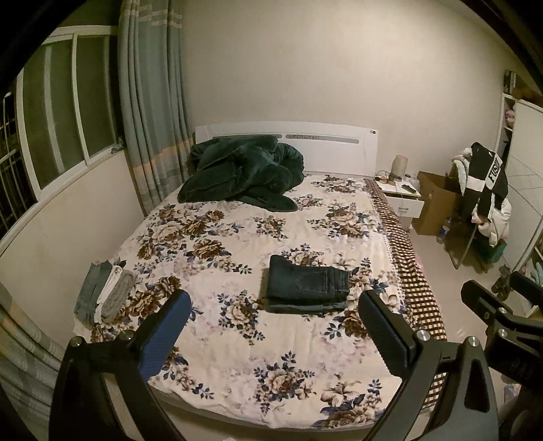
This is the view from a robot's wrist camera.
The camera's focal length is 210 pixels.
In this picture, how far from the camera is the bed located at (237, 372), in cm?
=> Approx. 57.3 cm.
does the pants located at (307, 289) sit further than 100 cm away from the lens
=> Nope.
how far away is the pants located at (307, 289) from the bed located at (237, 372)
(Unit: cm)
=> Approx. 40.1 cm.
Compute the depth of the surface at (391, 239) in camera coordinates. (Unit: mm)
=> Approx. 1062 mm.
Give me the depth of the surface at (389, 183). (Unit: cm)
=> Approx. 176.2 cm.
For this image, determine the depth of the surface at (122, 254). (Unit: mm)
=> Approx. 971 mm.
